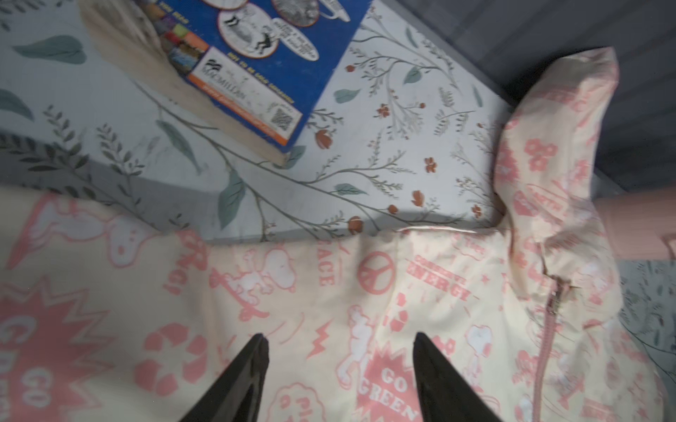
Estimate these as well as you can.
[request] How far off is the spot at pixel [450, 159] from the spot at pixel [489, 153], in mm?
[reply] Around 66 mm
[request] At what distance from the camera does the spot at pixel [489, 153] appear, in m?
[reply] Around 0.284 m
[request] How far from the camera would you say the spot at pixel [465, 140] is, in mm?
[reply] Around 271 mm
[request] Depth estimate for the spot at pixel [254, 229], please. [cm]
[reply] Around 17.0 cm
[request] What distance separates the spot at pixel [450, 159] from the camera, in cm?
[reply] Around 25.7 cm
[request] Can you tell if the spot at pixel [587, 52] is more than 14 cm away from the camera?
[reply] Yes
